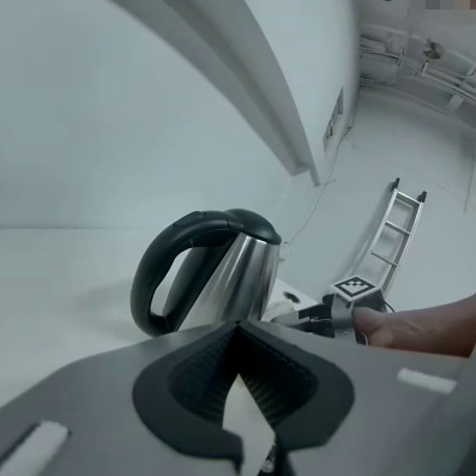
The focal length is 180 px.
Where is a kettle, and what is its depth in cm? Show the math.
Pixel: (212, 272)
Opposite edges: (133, 281), (277, 256)
Apparent span = sqrt((277 - 133)^2 + (281 - 256)^2) = 146 px
Actual span: about 16.8 cm
Distance = focal length * actual span / apparent span = 180 * 16.8 / 146 = 20.7 cm
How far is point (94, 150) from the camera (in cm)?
33.0
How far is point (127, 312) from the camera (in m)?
0.254
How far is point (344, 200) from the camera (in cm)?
182.2
